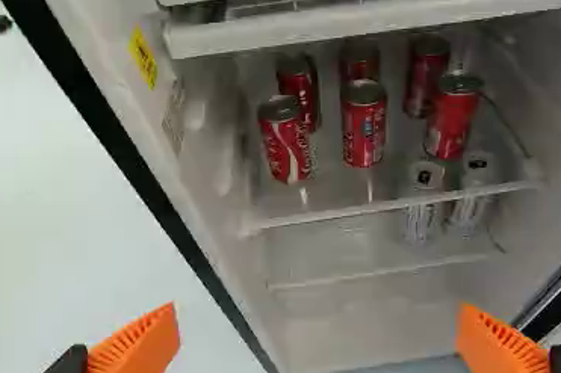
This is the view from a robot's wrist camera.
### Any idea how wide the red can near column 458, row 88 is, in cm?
4.7 centimeters

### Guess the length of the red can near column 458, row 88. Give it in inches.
4.3 inches

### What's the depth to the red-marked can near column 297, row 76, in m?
0.479 meters

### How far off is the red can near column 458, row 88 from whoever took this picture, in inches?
16.8 inches

